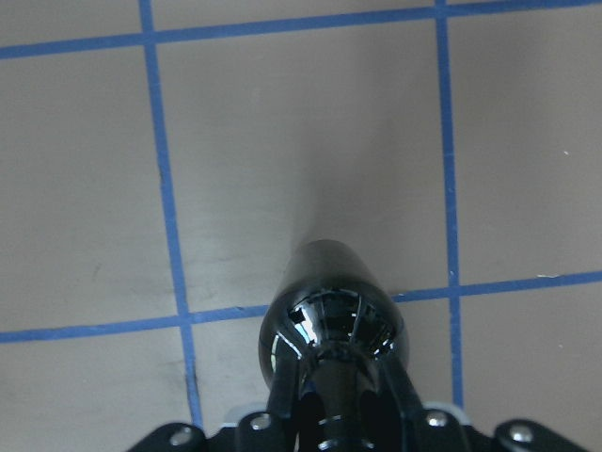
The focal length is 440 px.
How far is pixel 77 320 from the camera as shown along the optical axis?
38.2 centimetres

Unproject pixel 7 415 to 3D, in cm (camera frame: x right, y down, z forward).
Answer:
(-27.0, 17.3, 39.2)

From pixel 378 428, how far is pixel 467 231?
11.41 inches

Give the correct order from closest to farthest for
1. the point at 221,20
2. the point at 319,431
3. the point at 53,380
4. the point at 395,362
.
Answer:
the point at 319,431 < the point at 395,362 < the point at 221,20 < the point at 53,380

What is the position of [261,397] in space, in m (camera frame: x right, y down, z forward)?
(-0.040, 0.157, 0.396)

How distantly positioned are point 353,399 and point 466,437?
34mm

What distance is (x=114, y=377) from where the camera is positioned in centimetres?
39.0

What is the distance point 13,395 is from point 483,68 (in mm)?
501

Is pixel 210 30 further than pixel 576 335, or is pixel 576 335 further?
pixel 576 335

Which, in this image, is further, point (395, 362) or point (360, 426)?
point (395, 362)

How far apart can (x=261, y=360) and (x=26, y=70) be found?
319 millimetres

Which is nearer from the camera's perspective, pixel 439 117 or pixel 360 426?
pixel 360 426

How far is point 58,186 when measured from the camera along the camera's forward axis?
1.204 feet

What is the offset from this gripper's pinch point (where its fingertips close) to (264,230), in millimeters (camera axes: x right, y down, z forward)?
(-47, -54, 216)

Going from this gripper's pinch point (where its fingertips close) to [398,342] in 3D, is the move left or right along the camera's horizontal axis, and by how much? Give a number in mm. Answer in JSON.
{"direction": "right", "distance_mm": 30}

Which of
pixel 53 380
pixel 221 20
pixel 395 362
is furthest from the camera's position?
pixel 53 380

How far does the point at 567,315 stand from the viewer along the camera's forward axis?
0.395m

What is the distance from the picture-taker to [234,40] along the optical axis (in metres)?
0.356

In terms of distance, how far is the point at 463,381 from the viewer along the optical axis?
400mm

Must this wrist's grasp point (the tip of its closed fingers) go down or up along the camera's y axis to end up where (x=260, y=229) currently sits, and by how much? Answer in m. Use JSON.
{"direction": "up", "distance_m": 0.055}

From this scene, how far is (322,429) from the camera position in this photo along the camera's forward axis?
4.66 inches

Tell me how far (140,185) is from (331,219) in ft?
0.542

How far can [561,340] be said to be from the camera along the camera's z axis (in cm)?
39.8

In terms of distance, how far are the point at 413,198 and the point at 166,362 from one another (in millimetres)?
263

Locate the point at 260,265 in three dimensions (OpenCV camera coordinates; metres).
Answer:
(-0.039, 0.035, 0.381)

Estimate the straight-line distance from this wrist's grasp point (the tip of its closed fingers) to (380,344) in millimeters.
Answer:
32

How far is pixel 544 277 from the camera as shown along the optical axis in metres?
0.390
